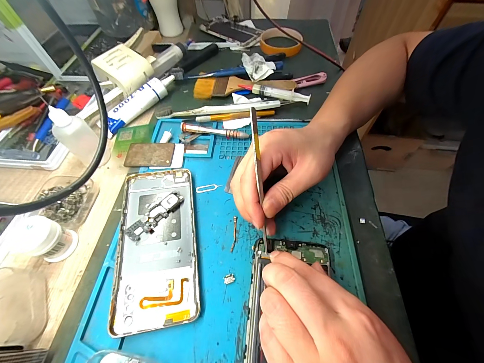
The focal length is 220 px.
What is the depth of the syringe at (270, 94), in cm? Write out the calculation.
Edge pixels: (238, 85), (310, 100)
Actual size ≈ 11.4 cm
Size in pixels = √((310 - 238)² + (100 - 85)²) = 74 px
Depth = focal length × actual size / size in pixels = 220 × 11.4 / 74 = 33.9 cm
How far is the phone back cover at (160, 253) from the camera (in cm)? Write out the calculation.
Edge pixels: (155, 171), (155, 330)
Actual size ≈ 16.5 cm
Size in pixels = 330 - 171 = 159 px
Depth = focal length × actual size / size in pixels = 220 × 16.5 / 159 = 22.8 cm
